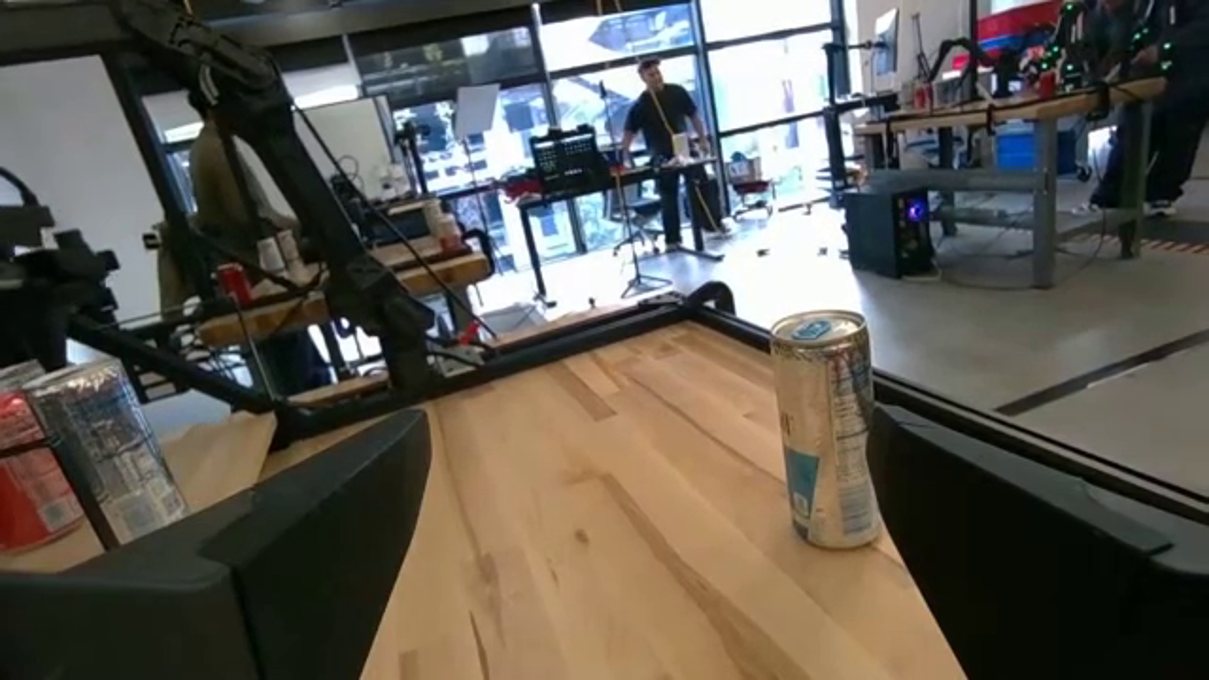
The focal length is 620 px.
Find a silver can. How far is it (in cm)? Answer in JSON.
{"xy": [820, 339], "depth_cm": 32.5}
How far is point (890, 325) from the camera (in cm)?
280.0
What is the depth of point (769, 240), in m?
4.476
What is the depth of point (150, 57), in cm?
56.1
